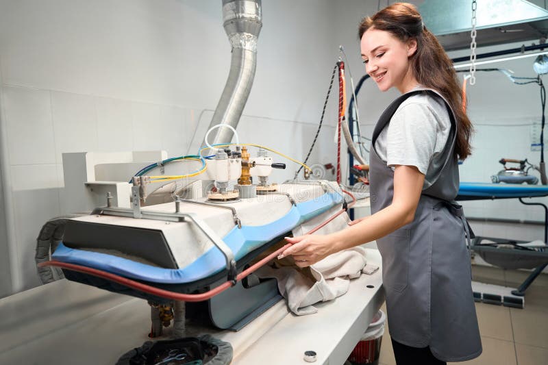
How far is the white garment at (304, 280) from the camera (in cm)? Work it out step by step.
Edges: (256, 275), (366, 259)
Actual size ≈ 35.9 cm
Size in the image = √((366 - 256)² + (275 - 259)²) = 111 px
Focal length ≈ 340 px
Distance = focal length × actual size / size in the image = 340 × 35.9 / 111 = 110.0 cm
